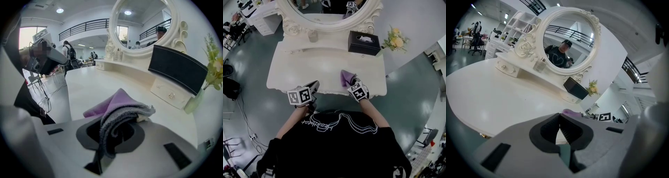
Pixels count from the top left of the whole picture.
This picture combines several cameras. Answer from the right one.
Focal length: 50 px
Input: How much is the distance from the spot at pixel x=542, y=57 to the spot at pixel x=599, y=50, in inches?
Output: 22.6 inches.
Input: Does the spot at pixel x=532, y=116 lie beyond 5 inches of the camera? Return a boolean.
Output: True
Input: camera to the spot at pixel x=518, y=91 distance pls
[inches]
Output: 8.7 inches.
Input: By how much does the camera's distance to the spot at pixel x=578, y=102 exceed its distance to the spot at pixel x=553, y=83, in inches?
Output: 8.0 inches.
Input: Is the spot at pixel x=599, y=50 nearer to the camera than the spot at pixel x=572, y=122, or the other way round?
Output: The spot at pixel x=572, y=122.
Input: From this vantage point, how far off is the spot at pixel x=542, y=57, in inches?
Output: 11.9 inches.
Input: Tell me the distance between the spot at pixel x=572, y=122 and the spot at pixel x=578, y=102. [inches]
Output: 21.2 inches.
